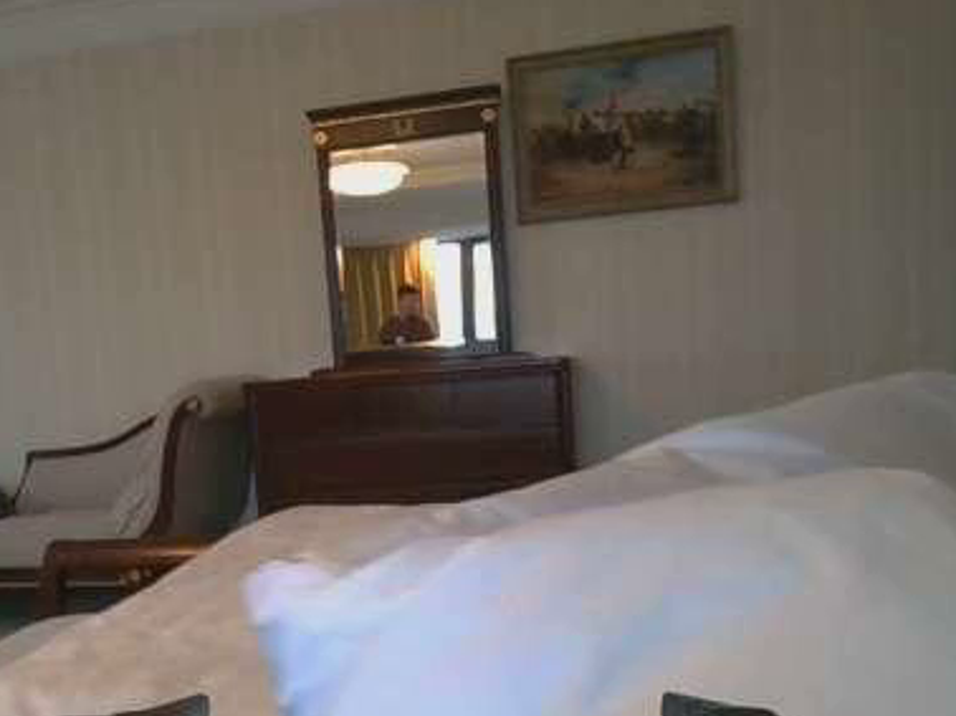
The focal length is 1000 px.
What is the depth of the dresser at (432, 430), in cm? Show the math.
True span ~ 107.9 cm
Edges: (255, 443), (570, 421)
Span in the image = sqrt((570 - 255)**2 + (443 - 421)**2) = 316 px
Distance = focal length * true span / span in the image = 1000 * 107.9 / 316 = 341.5 cm
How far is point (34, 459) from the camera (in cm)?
403.1
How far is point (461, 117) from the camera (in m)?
3.543
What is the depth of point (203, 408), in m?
3.270
